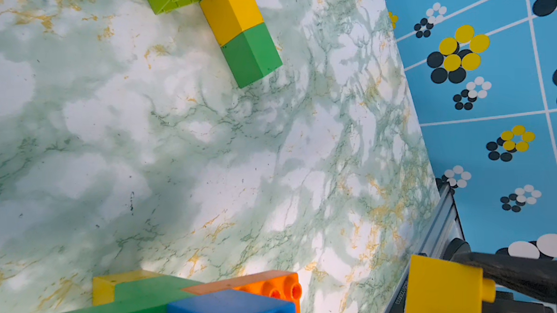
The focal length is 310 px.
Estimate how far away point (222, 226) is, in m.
0.26
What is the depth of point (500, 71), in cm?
53.2
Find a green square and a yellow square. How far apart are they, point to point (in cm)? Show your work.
Green square: pixel (249, 53), depth ≈ 26.5 cm
Yellow square: pixel (231, 10), depth ≈ 25.5 cm
Difference in the image plane ≈ 3.3 cm
Depth difference = 26.5 - 25.5 = 1.0 cm
Total distance = sqrt(difference in the image plane^2 + depth difference^2) = sqrt(3.3^2 + 1.0^2) = 3.4 cm
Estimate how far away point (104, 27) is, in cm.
21.5
